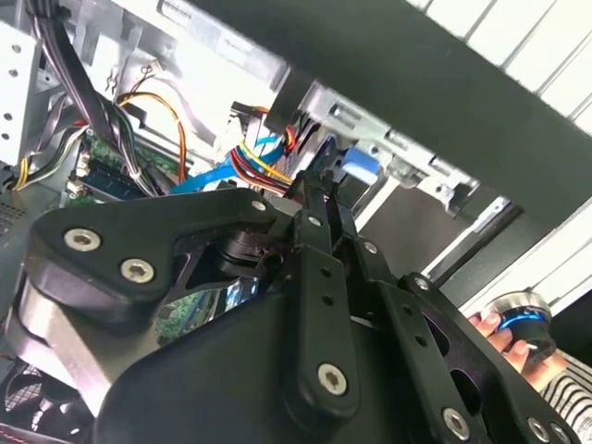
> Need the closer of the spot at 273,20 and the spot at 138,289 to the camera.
The spot at 138,289
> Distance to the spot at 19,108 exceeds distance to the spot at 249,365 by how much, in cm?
8.5 centimetres
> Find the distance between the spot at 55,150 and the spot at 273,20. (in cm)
29.4 centimetres
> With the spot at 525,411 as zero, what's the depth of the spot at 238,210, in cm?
2.4 centimetres
